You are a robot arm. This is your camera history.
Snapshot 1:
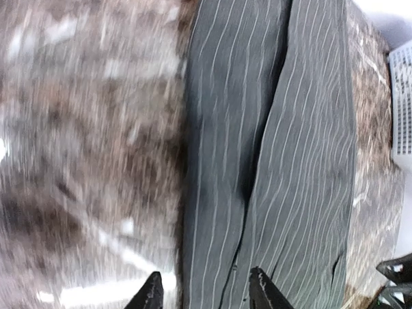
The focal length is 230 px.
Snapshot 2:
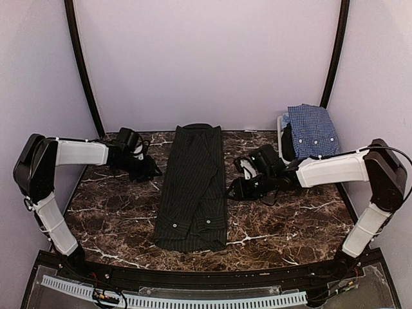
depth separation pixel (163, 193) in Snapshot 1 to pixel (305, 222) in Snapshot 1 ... 0.072 m
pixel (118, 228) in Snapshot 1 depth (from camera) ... 0.126 m
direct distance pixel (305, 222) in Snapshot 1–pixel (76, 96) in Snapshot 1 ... 0.222 m
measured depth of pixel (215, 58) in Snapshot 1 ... 0.159 m
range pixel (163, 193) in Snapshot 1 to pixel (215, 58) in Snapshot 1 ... 0.100 m
